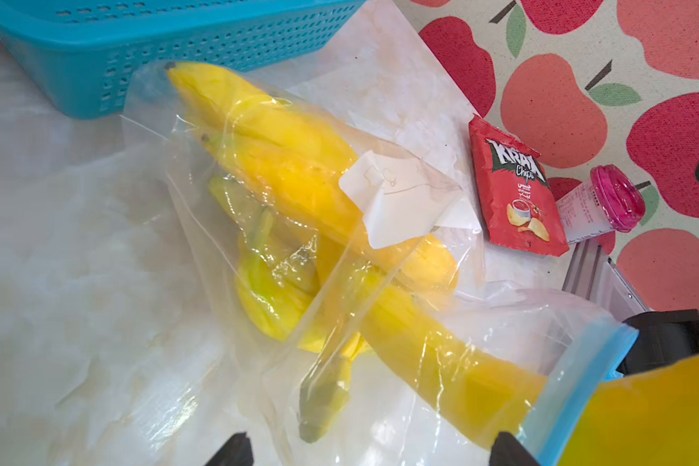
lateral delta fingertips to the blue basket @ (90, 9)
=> Left by 23.3 centimeters.
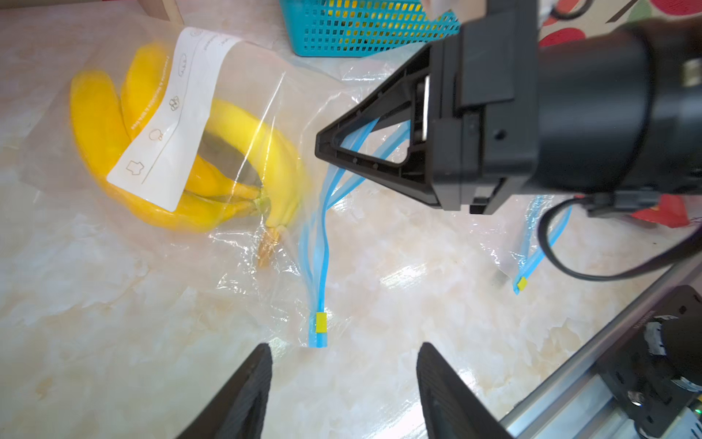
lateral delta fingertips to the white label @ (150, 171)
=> Left by 13.6 centimeters.
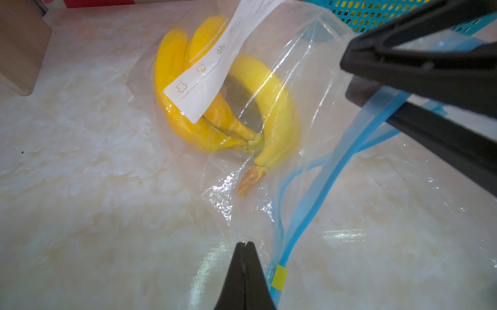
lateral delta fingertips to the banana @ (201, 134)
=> Left by 4.5 centimeters.
